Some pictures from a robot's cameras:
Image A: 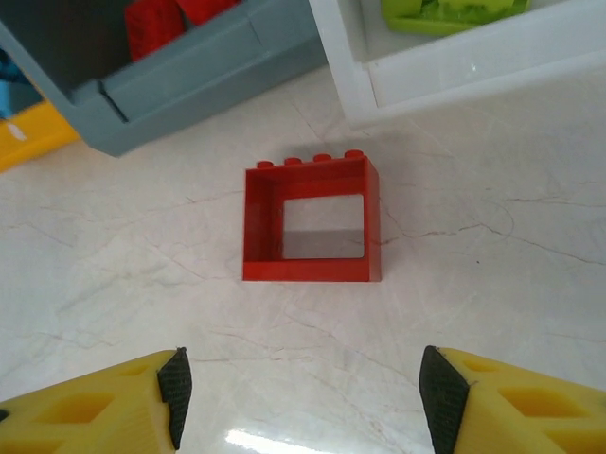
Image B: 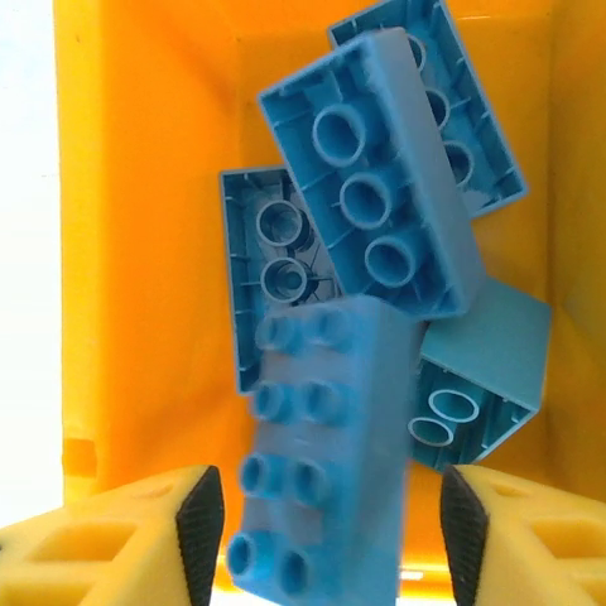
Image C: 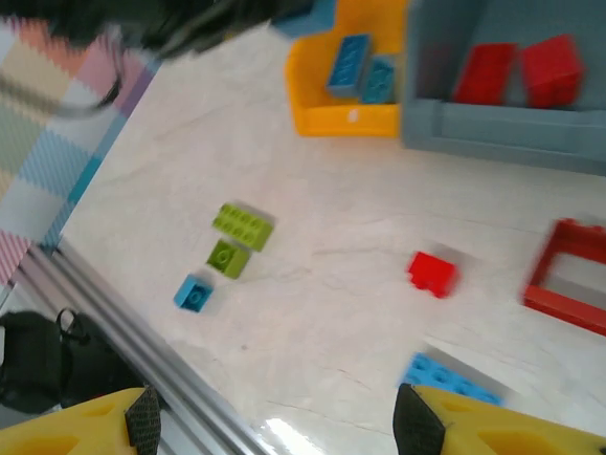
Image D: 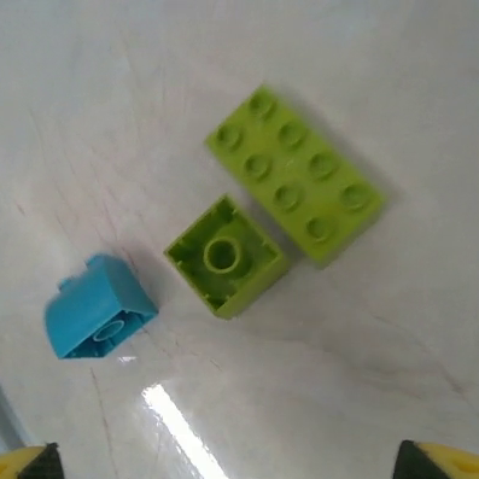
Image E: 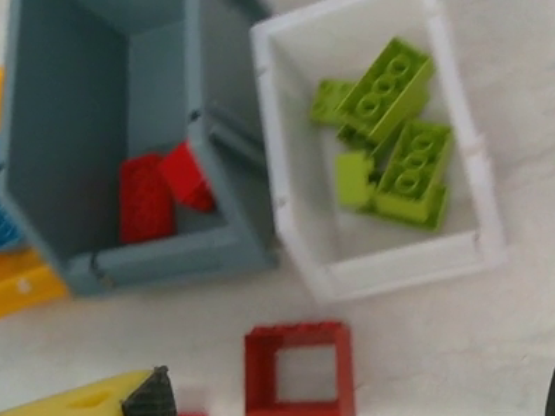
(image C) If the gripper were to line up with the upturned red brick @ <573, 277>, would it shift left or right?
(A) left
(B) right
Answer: B
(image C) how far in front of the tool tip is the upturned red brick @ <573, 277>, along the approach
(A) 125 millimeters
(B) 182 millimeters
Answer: B
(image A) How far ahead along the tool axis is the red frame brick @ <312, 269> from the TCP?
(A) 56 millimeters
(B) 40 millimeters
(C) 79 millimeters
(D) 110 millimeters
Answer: C
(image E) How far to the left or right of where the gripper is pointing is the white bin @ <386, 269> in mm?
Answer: right by 18 millimeters
